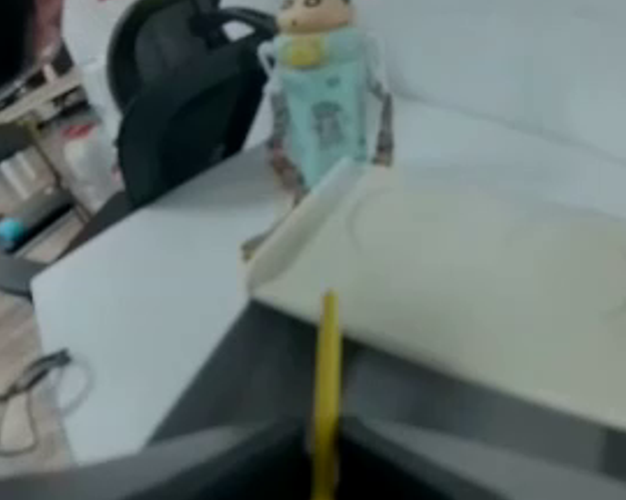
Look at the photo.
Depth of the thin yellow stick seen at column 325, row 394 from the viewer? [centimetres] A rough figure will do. approx. 11 centimeters
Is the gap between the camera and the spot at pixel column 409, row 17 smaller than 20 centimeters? no
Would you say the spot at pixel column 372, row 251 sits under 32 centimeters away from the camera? yes
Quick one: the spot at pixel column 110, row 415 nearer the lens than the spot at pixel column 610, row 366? no
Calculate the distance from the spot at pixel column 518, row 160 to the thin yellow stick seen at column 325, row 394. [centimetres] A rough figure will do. approx. 38 centimeters
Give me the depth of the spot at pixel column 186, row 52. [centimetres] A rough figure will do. approx. 46 centimeters
